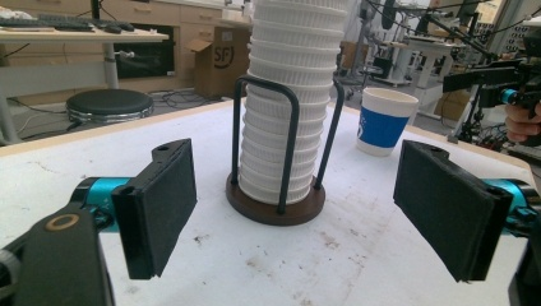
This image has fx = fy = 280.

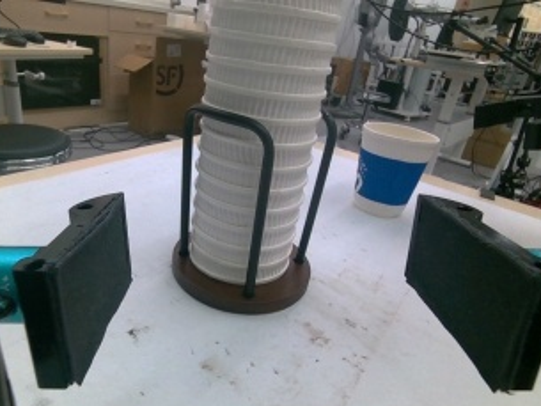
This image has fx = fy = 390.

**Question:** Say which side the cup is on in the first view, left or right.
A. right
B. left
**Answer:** A. right

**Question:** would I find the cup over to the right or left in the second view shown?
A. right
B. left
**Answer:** A. right

